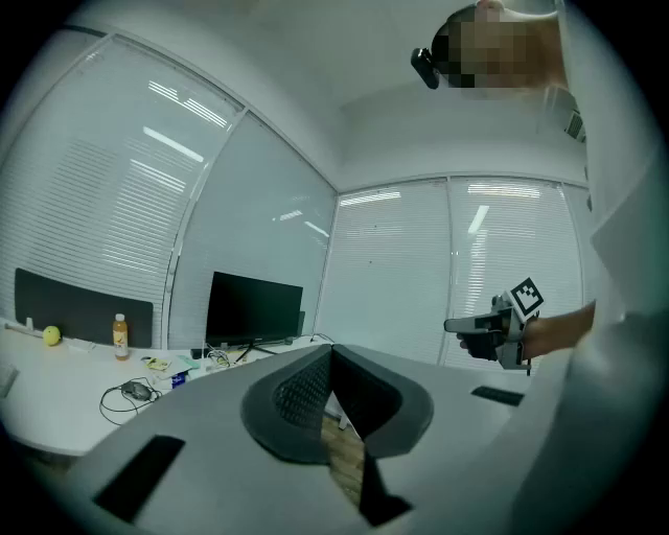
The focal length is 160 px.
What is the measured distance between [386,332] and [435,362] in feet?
1.454

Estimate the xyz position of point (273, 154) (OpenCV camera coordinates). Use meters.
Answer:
(-0.466, -0.892, 1.040)

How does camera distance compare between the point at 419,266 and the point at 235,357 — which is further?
the point at 419,266

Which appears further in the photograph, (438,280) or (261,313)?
(438,280)

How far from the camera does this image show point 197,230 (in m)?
0.691

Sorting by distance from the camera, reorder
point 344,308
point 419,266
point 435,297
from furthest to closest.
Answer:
point 344,308 > point 419,266 > point 435,297

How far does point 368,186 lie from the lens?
1572 millimetres

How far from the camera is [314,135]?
1.389 m

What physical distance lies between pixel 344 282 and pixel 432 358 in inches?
39.01

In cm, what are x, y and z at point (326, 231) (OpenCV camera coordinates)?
(-6.6, -38.7, 166.3)

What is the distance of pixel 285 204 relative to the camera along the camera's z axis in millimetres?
1194

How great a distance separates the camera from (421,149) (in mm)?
1321

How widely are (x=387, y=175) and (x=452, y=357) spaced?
5.792ft

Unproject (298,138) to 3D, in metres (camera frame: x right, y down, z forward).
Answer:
(-0.324, -1.220, 1.227)

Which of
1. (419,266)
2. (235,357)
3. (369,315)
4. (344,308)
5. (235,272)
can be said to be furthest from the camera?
(344,308)

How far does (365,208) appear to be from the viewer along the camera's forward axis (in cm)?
155.9

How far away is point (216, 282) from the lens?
2.224 feet

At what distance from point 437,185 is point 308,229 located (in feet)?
4.137

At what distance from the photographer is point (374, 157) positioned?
5.305 ft

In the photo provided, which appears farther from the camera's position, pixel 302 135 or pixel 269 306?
pixel 302 135

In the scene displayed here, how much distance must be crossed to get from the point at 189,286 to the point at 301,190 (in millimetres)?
1142

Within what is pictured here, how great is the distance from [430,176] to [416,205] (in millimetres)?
337

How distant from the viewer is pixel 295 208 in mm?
1282
